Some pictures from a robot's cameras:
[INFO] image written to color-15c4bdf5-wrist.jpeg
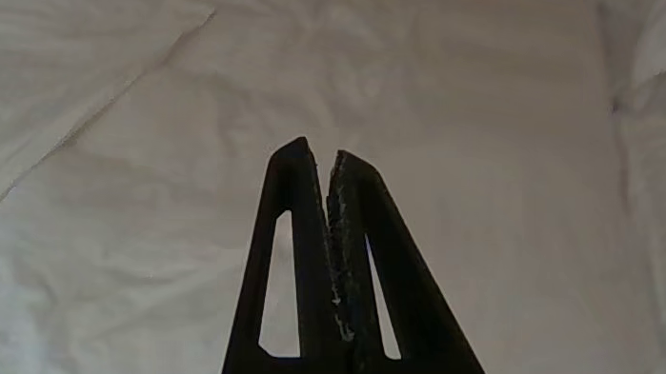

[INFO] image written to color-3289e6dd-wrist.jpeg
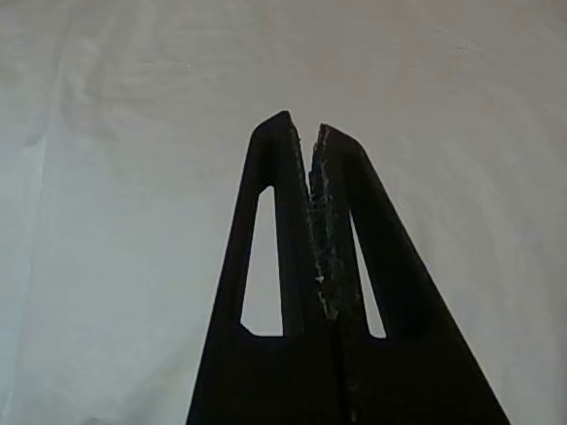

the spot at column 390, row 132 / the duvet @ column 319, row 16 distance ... 5 in.
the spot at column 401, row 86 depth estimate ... 16 in.
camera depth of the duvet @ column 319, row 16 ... 17 in.
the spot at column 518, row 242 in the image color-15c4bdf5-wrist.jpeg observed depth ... 28 in.
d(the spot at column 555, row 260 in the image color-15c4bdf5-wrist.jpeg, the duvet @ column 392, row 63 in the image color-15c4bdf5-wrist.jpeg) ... 22 in.
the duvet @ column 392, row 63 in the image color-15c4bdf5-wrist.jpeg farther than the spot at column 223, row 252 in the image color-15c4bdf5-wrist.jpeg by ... 16 in.
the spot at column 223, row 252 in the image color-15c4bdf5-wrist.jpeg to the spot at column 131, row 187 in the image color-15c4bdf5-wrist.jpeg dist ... 7 in.
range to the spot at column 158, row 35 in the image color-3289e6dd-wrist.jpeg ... 17 in.
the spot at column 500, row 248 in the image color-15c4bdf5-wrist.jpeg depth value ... 28 in.
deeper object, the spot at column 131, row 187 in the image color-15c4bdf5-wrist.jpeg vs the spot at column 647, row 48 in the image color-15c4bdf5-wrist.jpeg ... The spot at column 647, row 48 in the image color-15c4bdf5-wrist.jpeg.
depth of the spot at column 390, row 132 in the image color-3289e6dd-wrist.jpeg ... 15 in.
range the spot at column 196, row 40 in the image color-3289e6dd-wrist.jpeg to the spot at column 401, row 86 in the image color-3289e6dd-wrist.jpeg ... 6 in.
